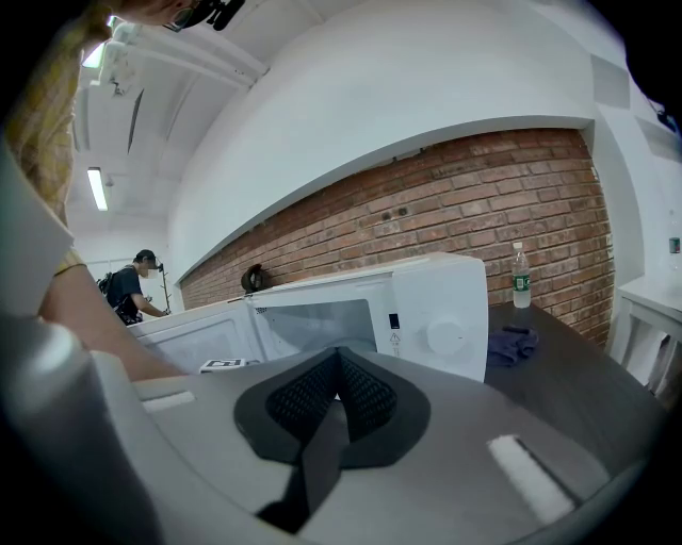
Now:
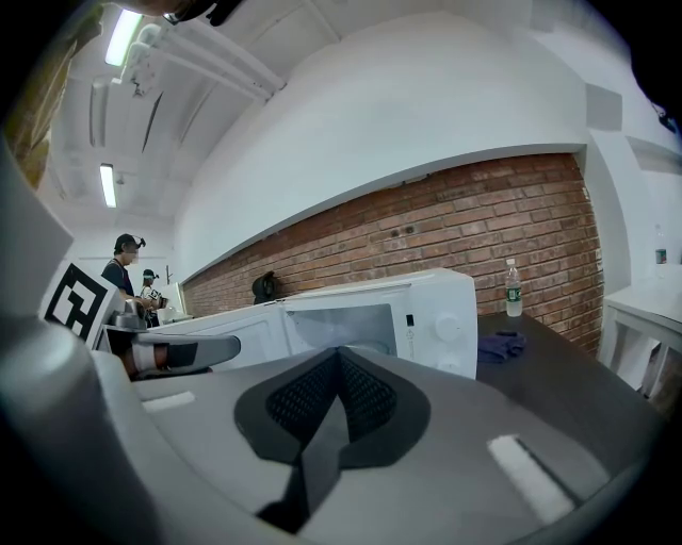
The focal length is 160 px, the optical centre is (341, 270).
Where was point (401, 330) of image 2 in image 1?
[380, 329]
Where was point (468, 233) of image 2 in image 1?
[469, 214]
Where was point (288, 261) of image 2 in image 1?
[275, 252]
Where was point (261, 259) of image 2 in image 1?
[249, 251]
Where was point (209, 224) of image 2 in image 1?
[198, 218]
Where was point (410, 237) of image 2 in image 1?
[404, 220]
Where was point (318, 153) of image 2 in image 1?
[300, 134]
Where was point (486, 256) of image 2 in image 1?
[490, 239]
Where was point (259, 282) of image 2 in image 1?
[245, 276]
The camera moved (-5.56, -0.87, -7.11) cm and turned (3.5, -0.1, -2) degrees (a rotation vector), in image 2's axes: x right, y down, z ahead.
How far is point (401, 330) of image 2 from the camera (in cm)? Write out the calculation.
Same point in image 1: (380, 329)
Lens distortion: small
With the camera's turn undone = (380, 329) rotated by (-3.5, 0.1, 2) degrees = (379, 342)
Shift in x = 379 - 401 = -22 px
Pixels from centre = 379 - 341 = 38 px
Depth = (focal length * move right - pixels from centre * move ahead) / shift = (160 * (-5.56) - 38 * (-7.11)) / (-22) = (-889.6 - (-270.18)) / (-22) = -619.42 / (-22) = 28.2 cm
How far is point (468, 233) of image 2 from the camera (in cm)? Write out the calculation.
Same point in image 1: (469, 214)
Lens distortion: too large to triangulate
Depth: about 59.5 cm
